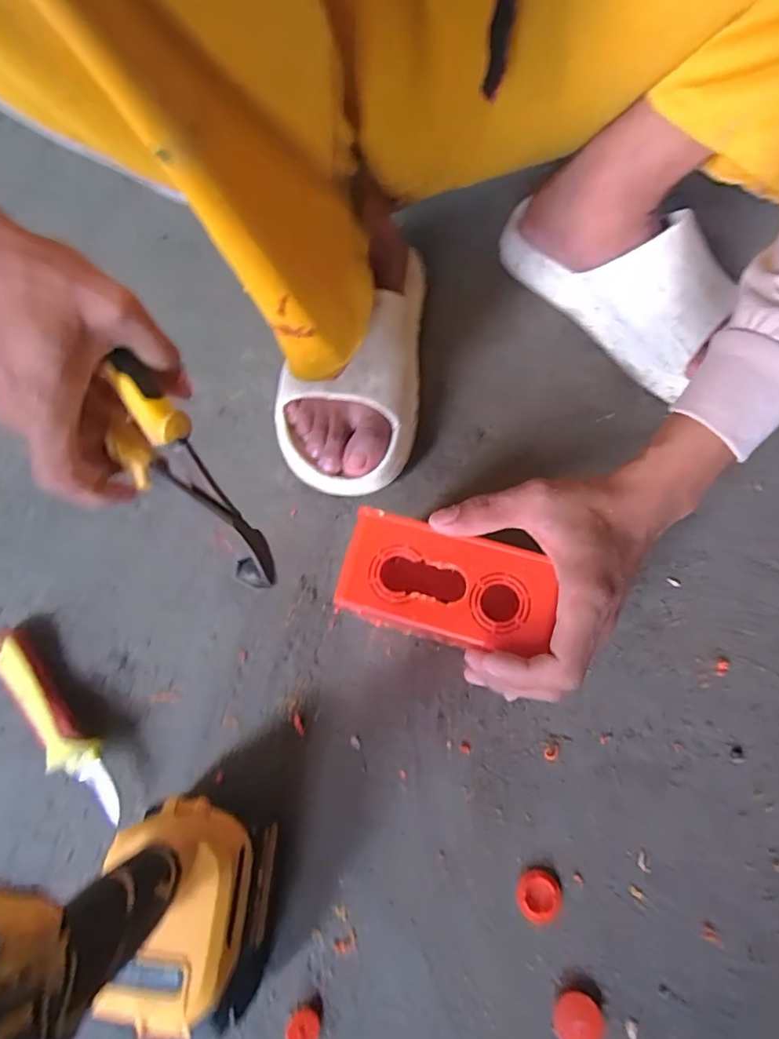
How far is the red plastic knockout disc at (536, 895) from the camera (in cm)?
33.3
